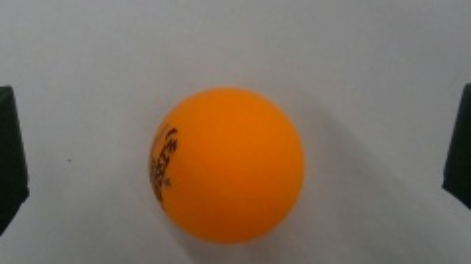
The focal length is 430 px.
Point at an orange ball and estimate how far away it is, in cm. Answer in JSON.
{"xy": [227, 166], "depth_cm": 10.0}
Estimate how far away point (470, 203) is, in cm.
8.7
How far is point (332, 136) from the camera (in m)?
0.134
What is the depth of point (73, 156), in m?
0.139
